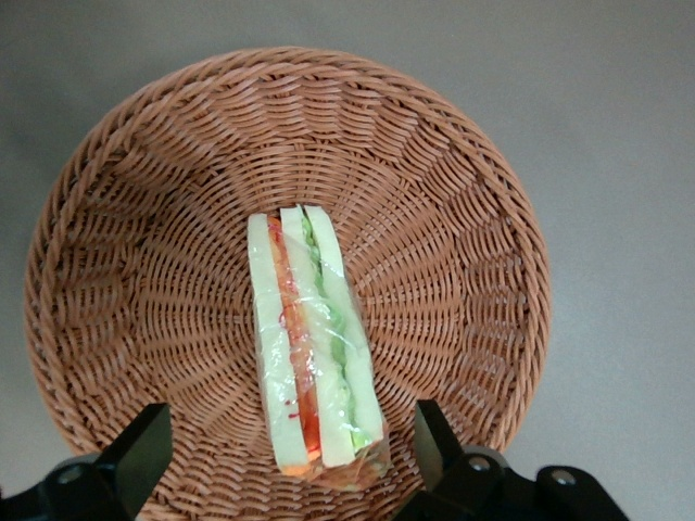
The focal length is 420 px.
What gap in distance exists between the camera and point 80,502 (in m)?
0.090

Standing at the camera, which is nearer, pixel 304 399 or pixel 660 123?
pixel 304 399

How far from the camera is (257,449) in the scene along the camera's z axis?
0.941 ft

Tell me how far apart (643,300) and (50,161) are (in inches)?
16.24

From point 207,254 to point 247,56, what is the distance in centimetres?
11.9

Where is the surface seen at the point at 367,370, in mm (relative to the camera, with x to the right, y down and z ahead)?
(8, 47, 188)

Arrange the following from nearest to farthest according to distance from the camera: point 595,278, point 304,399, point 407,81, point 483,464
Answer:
point 483,464 → point 304,399 → point 407,81 → point 595,278

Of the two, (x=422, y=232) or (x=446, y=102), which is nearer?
(x=446, y=102)

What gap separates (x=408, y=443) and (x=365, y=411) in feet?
0.423

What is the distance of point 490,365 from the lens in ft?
0.865

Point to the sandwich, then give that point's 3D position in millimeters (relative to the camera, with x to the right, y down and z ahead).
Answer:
[313,345], at (-17, 36, 190)

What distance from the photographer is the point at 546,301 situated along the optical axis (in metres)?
0.240

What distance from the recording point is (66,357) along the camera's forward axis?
0.237 meters

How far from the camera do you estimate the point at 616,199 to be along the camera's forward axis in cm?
28.7

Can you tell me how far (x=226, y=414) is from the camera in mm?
281

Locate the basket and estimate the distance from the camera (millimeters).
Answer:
[456,216], 265 millimeters

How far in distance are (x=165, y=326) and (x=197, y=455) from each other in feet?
0.284

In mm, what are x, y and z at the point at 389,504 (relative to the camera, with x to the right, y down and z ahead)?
(24, 150, 264)

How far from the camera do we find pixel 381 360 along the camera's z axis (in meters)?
0.279
